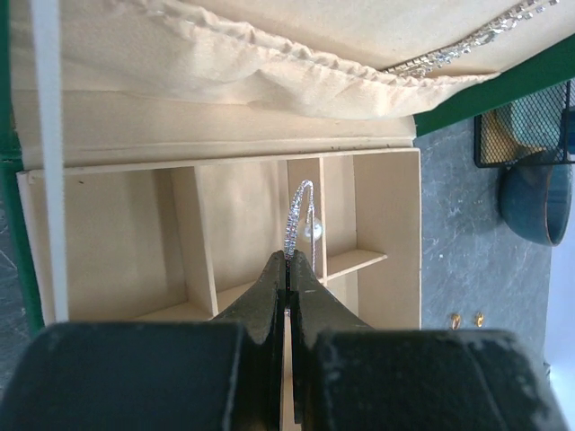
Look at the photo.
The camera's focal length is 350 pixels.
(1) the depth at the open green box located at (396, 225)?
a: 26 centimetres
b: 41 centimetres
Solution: a
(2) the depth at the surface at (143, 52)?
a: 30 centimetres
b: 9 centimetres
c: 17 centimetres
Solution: b
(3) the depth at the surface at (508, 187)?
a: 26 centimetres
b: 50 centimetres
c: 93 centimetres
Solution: b
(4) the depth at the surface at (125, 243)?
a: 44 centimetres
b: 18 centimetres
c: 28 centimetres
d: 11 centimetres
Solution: b
